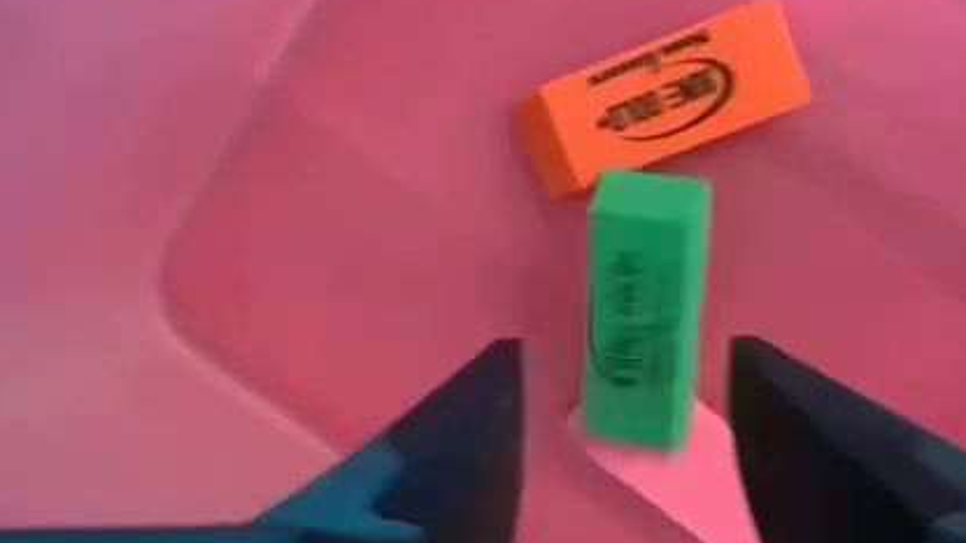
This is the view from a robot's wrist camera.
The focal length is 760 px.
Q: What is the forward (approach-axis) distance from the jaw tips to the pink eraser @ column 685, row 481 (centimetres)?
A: 2.6 centimeters
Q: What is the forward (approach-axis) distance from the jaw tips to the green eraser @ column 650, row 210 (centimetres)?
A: 2.4 centimeters
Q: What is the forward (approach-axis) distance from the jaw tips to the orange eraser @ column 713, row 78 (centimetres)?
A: 4.0 centimeters
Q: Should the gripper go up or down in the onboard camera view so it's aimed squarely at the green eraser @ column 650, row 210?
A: up
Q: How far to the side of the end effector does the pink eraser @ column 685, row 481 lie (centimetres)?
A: right: 1.3 centimeters
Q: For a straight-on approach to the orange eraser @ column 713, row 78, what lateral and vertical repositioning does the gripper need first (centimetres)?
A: right: 1.6 centimeters, then up: 3.5 centimeters
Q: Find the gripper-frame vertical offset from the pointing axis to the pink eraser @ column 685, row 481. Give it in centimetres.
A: down: 4.1 centimeters
